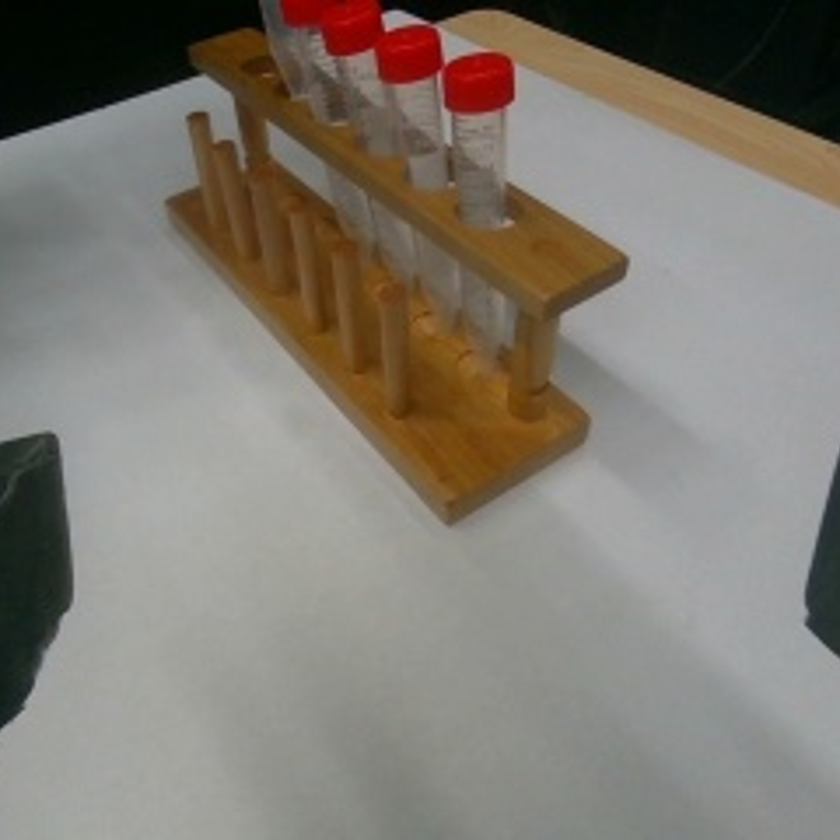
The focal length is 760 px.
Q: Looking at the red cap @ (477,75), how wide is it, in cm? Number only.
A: 1.9
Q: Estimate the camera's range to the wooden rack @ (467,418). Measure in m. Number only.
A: 0.284
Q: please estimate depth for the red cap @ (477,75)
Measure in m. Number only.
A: 0.216
